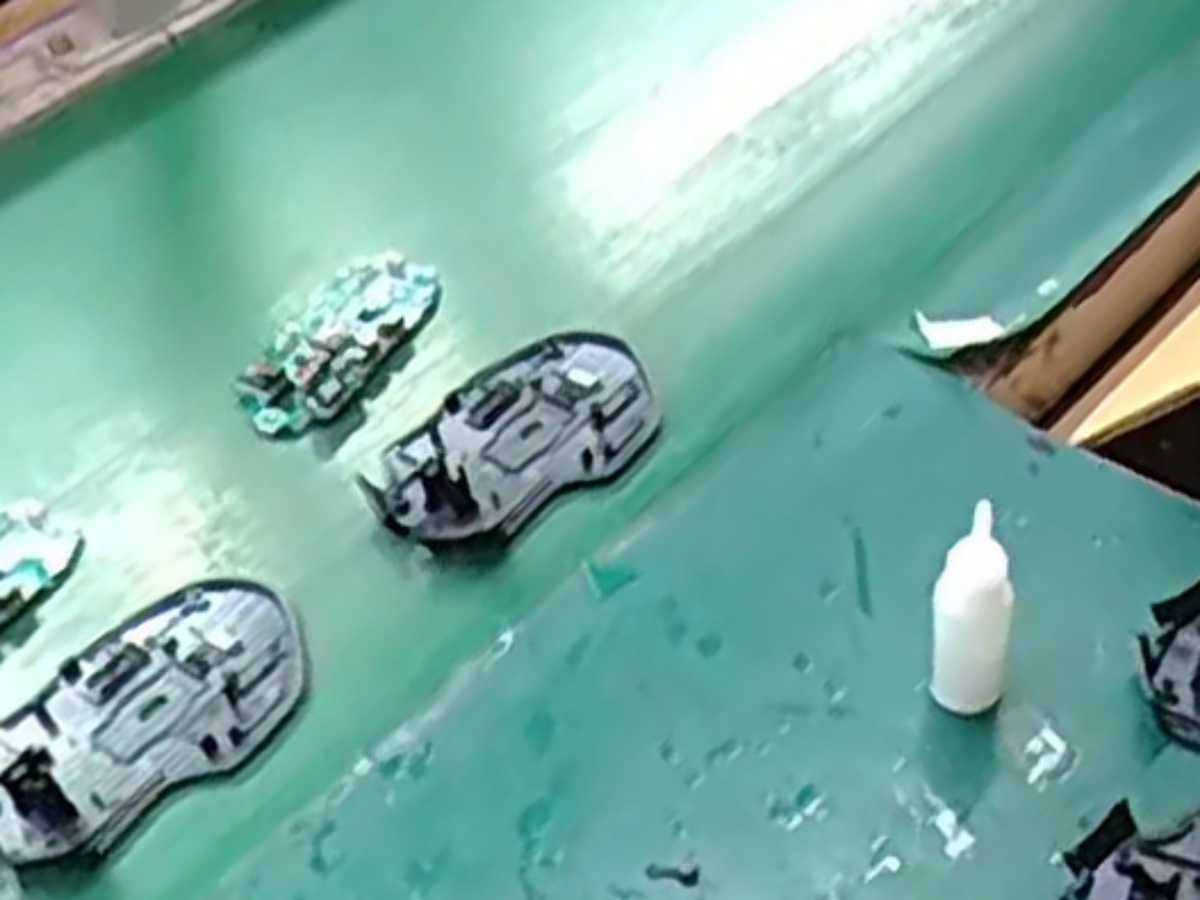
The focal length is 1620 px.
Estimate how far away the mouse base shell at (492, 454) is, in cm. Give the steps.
Edges: (381, 522), (643, 367)
Real span ≈ 10.8 cm
Apparent span = √((643 - 381)² + (522 - 367)²) = 304 px
Depth = focal length · real span / apparent span = 1620 · 10.8 / 304 = 57.6 cm
